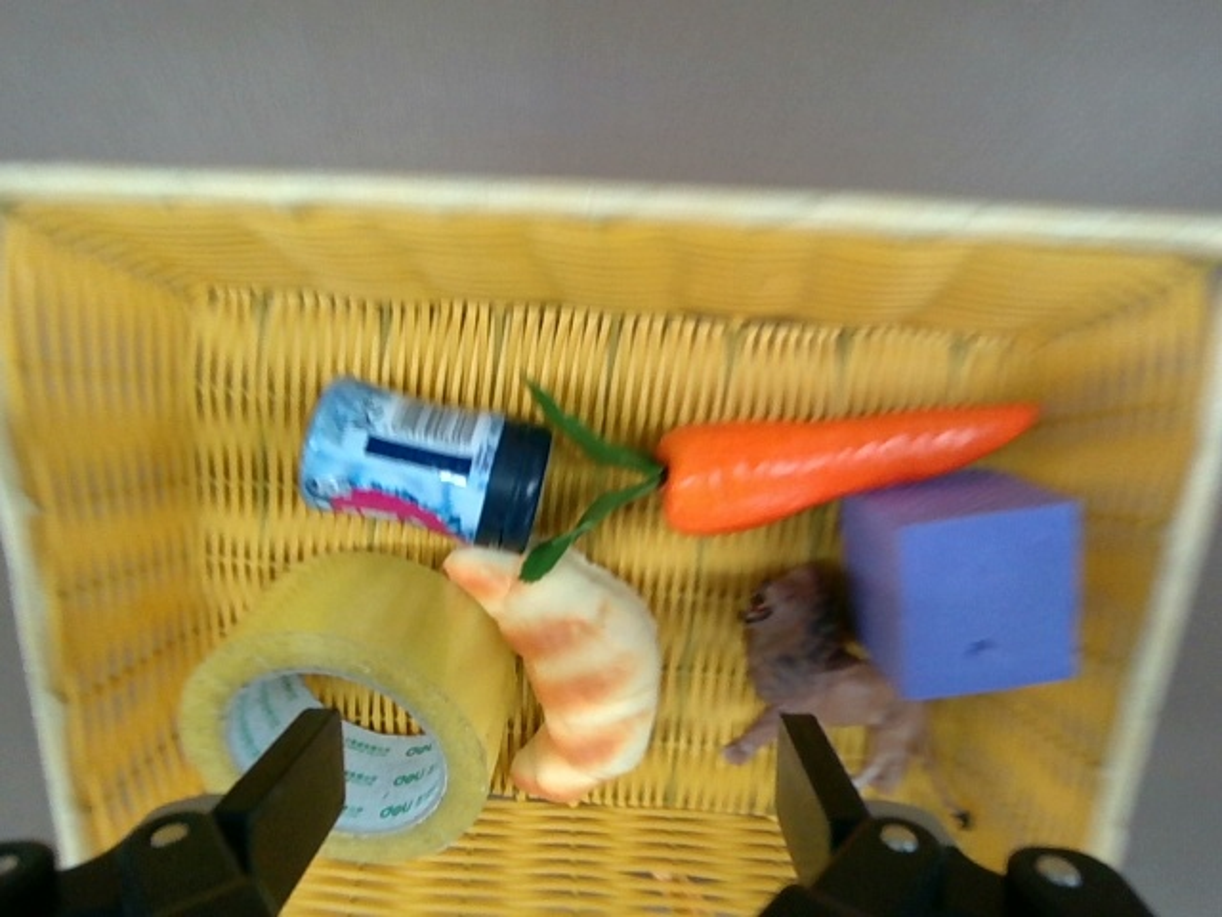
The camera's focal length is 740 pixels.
Which way should I slide the crop box to centre the yellow basket at (184, 310), right or left?
=> Left
If you pan a magnifier downward starting at the photo's top edge, which of the small can at (455, 472) or the tape at (379, 621) does it pass over first?
=> The small can
Is this statement true or false: the small can at (455, 472) is not to the right of the purple cube at (965, 558)?
=> True
